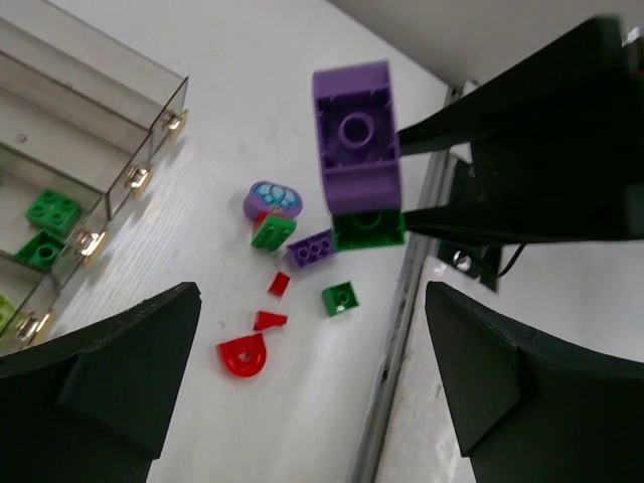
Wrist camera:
> If the purple brick at pixel (x=358, y=146) stays put and the green brick at pixel (x=54, y=211) is nudged so they touch, which way is the green brick at pixel (x=54, y=211) nudged, right or left, as the camera sees it?
right
> If the camera pans steadily, which direction, left or right, makes the green brick at pixel (x=54, y=211) drop out of view soonest?
right
